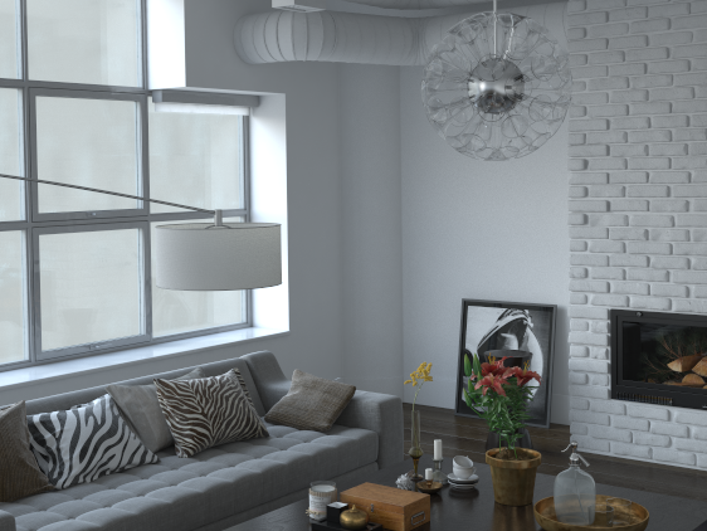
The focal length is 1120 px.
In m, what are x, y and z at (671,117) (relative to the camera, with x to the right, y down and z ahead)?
(1.72, -0.80, 6.11)

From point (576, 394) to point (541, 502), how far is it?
2.62 metres

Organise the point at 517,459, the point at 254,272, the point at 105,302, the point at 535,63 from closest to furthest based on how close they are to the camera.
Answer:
the point at 254,272 < the point at 535,63 < the point at 517,459 < the point at 105,302

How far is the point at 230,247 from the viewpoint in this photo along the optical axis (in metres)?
3.60

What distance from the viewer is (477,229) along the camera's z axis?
7.54m

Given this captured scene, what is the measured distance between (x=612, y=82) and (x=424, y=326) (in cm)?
234

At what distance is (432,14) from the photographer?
7.62m

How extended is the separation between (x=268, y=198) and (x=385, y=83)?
1.18m

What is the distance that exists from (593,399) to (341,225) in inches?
87.5

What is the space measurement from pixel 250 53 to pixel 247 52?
3 cm

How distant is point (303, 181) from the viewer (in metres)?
7.48

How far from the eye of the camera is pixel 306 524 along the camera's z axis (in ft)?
13.1

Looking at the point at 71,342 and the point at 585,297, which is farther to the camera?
the point at 71,342

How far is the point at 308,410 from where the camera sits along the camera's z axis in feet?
17.9

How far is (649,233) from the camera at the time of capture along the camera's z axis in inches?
246

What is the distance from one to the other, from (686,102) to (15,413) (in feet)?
12.5

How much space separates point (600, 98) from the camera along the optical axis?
20.8 feet

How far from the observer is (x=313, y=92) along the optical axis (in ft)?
24.7

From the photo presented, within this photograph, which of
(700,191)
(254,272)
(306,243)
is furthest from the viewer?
(306,243)

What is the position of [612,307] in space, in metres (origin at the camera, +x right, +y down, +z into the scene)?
(1.46, 0.24, 6.41)

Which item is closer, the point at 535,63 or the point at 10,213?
the point at 535,63

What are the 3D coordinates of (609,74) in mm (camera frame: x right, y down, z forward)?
(1434, -1071, 6289)

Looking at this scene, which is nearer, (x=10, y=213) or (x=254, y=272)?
(x=254, y=272)
